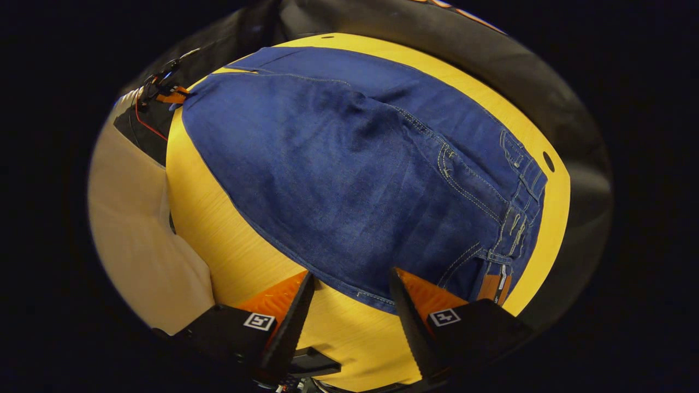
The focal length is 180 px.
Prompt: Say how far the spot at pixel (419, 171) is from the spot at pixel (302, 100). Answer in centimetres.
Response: approx. 17.0 cm

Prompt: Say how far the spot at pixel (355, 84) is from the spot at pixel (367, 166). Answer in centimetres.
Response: approx. 15.4 cm

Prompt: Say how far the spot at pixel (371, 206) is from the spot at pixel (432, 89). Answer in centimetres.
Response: approx. 24.7 cm

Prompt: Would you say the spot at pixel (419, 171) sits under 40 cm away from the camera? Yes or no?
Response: yes

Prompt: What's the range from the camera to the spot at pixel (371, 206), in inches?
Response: approx. 6.0 in

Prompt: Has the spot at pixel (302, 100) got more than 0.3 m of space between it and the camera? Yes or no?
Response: no

